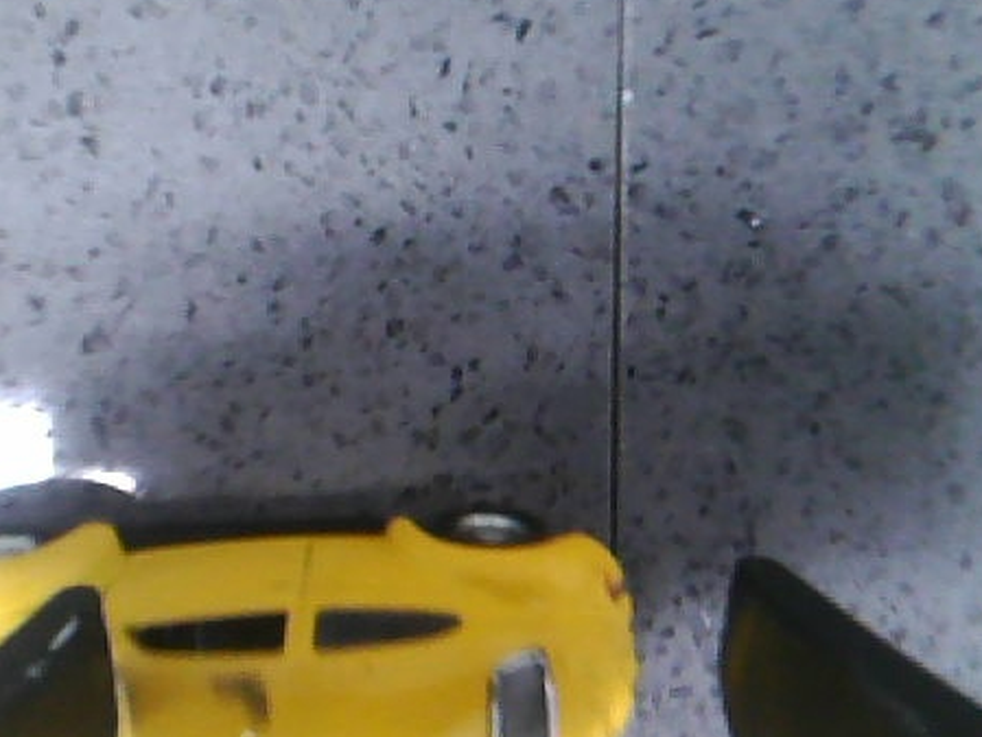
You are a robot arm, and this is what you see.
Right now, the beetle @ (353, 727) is 0.012 m from the gripper tips.
